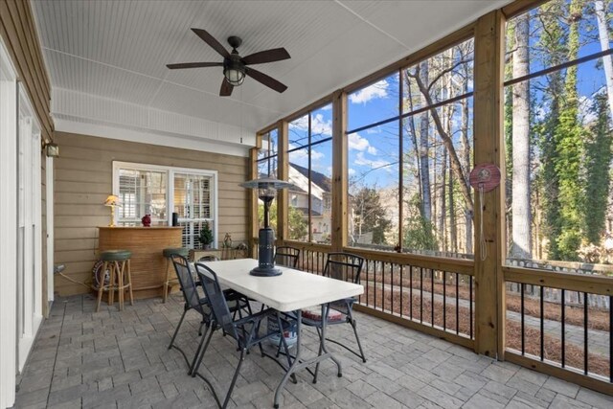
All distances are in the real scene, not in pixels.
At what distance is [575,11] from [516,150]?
128 cm

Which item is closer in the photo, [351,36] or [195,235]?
[351,36]

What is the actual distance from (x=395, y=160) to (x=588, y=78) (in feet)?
7.22

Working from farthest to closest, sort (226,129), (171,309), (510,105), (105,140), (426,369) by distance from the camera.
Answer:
(226,129), (105,140), (171,309), (510,105), (426,369)

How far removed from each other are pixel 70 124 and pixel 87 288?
8.93ft

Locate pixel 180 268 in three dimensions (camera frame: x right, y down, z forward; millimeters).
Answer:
(-1148, 585, 2725)

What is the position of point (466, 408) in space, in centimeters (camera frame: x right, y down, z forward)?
(112, 142, 208)

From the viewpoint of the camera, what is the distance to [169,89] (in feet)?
15.1

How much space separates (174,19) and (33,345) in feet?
11.6

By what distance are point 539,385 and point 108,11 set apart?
4.96 metres

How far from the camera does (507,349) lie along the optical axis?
2777mm

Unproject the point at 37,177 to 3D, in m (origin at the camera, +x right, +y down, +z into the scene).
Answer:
(-3.08, -0.31, 3.42)

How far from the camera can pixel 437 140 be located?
4336mm

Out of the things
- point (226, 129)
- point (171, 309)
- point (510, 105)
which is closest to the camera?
point (510, 105)

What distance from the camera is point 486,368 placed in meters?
2.62

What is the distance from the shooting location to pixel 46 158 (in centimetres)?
406

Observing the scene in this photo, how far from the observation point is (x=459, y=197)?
4102 millimetres

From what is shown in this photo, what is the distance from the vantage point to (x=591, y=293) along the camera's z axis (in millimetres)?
2291

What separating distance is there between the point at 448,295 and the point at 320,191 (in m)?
2.48

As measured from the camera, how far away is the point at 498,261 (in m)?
2.76

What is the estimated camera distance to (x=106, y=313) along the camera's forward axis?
4.00m

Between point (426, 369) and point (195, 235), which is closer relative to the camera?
point (426, 369)

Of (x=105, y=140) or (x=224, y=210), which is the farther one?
(x=224, y=210)
